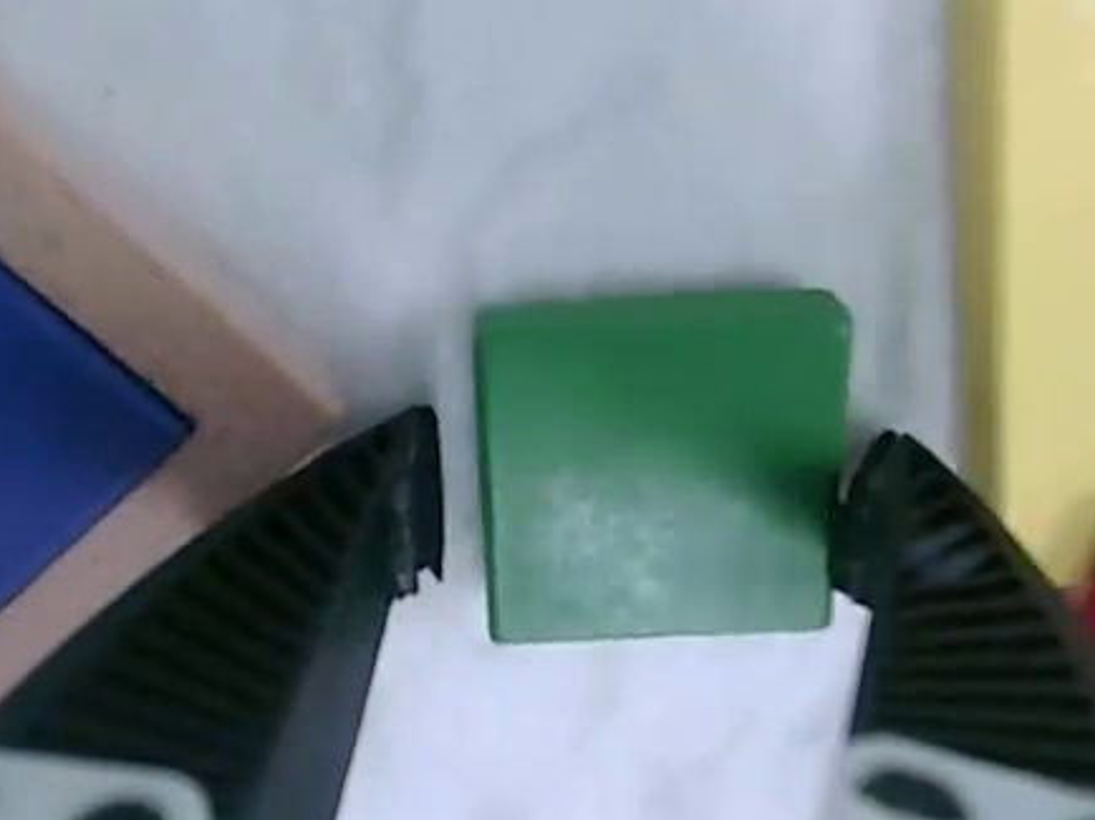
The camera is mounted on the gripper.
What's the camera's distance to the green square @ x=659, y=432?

4.3 inches

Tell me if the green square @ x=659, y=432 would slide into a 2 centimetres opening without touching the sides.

no

